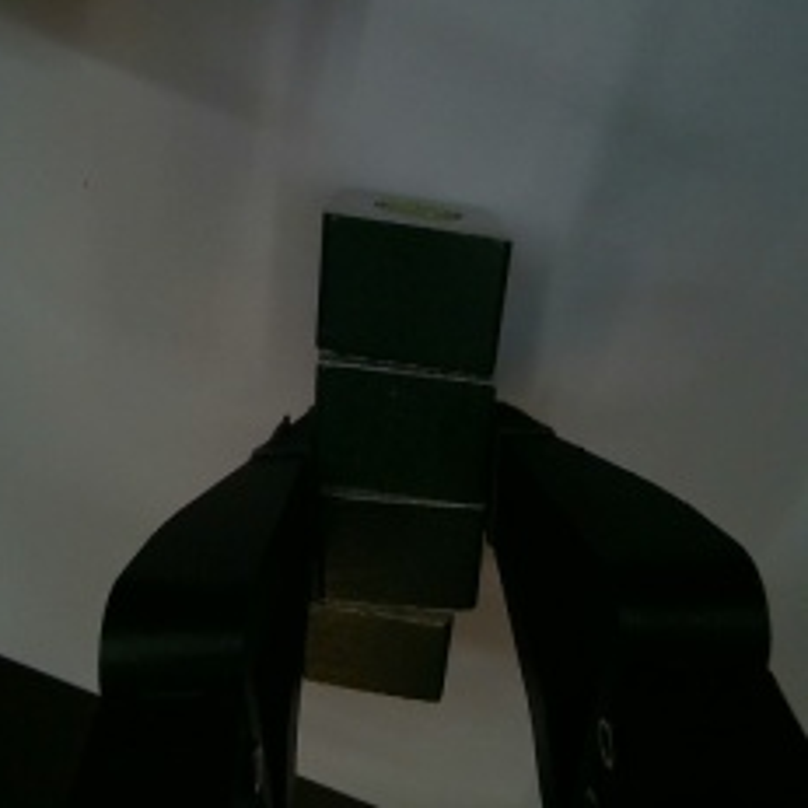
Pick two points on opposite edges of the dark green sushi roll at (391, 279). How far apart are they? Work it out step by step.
Real size ≈ 3.5 cm
Endpoints: (323, 270), (500, 295)
Size in the image = √((500 − 323)² + (295 − 270)²) = 179 px
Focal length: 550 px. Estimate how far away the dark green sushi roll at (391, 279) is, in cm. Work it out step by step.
Distance = focal length × real size ÷ size in the image = 550 × 3.5 ÷ 179 = 10.8 cm
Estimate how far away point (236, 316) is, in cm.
16.8
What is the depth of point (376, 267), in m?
0.11
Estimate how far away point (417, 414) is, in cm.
11.2
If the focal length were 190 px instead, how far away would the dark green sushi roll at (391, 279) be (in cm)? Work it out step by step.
Distance = focal length × real size ÷ size in the image = 190 × 3.5 ÷ 179 = 3.7 cm
